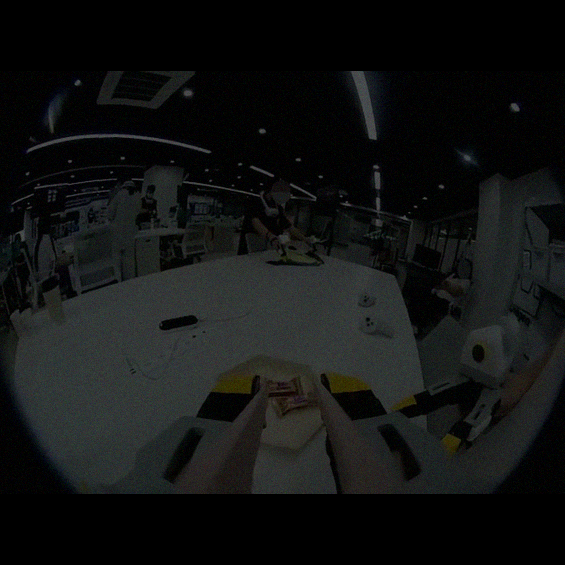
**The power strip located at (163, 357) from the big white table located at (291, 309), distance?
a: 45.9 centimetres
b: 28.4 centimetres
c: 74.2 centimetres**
a: 45.9 centimetres

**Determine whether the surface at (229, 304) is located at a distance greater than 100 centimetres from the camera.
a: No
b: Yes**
a: No

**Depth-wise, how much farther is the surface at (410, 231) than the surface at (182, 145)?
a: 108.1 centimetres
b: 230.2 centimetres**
b: 230.2 centimetres

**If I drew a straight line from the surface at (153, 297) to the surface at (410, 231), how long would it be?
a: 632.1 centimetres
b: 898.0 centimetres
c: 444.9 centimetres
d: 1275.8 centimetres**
a: 632.1 centimetres

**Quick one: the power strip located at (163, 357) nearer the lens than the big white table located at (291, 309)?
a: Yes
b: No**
a: Yes

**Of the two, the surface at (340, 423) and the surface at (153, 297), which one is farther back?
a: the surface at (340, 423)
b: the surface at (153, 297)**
b: the surface at (153, 297)

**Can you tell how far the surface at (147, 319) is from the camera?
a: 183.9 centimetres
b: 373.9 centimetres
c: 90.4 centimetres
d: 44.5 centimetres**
d: 44.5 centimetres

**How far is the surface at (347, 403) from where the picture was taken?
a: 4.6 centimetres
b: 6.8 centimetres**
b: 6.8 centimetres

